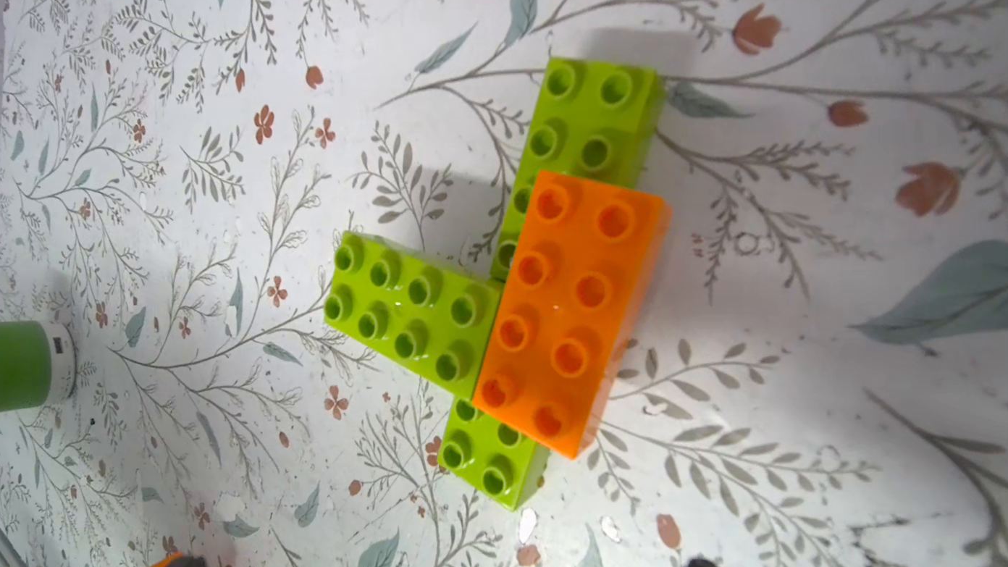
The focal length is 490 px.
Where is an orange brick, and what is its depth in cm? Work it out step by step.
Position in the image: (596, 227)
Opposite edges: (503, 293), (629, 332)
Size in pixels = sqrt((629 - 503)**2 + (332 - 293)**2) = 132 px
Physical size ~ 3.3 cm
Depth = focal length * physical size / size in pixels = 490 * 3.3 / 132 = 12.2 cm
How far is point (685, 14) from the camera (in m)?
0.142
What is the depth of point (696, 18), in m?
0.141
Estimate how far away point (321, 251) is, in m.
0.228
